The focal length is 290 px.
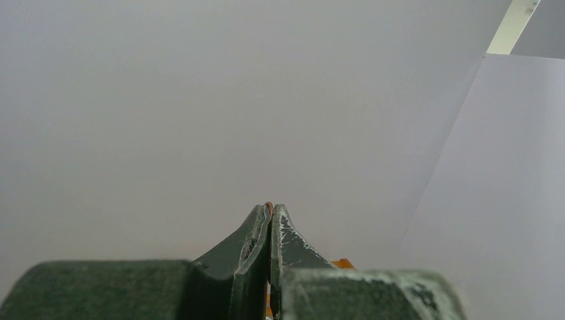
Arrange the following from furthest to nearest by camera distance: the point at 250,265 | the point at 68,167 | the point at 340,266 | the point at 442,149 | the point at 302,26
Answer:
1. the point at 442,149
2. the point at 340,266
3. the point at 302,26
4. the point at 68,167
5. the point at 250,265

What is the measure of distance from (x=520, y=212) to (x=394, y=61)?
46.4 cm

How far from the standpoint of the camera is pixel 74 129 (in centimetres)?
45.7

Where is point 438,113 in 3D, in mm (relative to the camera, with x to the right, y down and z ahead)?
(412, -135, 776)

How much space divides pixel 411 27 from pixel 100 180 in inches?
27.97

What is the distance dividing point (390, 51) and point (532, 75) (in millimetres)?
362

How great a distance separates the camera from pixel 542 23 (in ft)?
2.657

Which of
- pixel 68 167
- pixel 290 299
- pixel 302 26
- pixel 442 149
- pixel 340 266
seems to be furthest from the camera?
pixel 442 149

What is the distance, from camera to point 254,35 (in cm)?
51.3

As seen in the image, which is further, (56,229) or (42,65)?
(56,229)

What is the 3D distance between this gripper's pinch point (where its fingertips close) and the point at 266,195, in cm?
50.3

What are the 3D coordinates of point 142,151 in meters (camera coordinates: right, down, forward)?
(-0.257, -0.021, 0.509)

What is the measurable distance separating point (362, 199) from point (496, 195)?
331 millimetres

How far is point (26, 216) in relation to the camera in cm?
47.4

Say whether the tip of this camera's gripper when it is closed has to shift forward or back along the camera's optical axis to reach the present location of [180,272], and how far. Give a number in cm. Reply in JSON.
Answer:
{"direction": "back", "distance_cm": 11.5}

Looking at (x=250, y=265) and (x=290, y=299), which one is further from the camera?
(x=250, y=265)

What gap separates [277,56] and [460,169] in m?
0.613

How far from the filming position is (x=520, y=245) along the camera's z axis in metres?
0.664

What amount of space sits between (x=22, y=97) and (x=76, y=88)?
0.069 m

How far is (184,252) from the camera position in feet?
2.012

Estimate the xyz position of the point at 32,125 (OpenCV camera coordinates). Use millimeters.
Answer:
(-390, -57, 434)

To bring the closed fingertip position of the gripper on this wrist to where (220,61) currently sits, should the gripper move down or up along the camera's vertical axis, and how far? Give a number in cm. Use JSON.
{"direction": "up", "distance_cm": 20.4}

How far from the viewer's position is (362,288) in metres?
0.031

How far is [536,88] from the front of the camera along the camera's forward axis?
2.209 feet

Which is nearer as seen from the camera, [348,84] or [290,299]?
[290,299]

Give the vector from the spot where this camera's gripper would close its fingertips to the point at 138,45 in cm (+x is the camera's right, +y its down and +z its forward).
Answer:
(-22.7, -21.1, 30.2)

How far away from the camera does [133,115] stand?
483 millimetres
